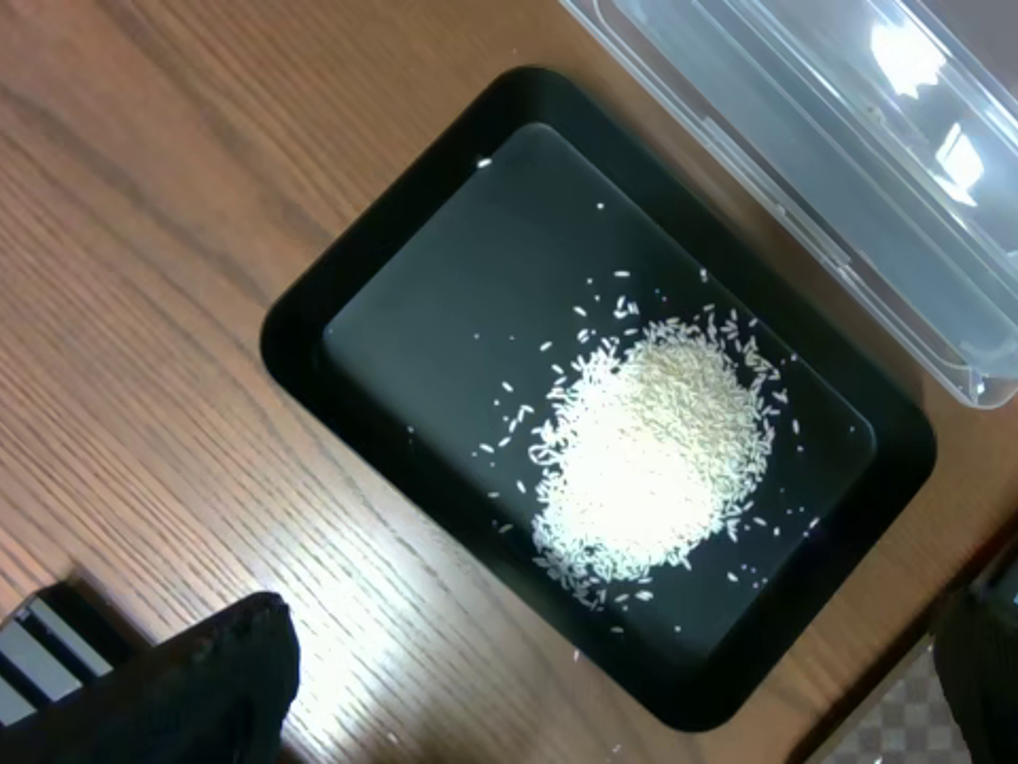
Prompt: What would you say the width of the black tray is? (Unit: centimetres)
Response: 20.2

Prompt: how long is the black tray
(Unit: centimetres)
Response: 28.8

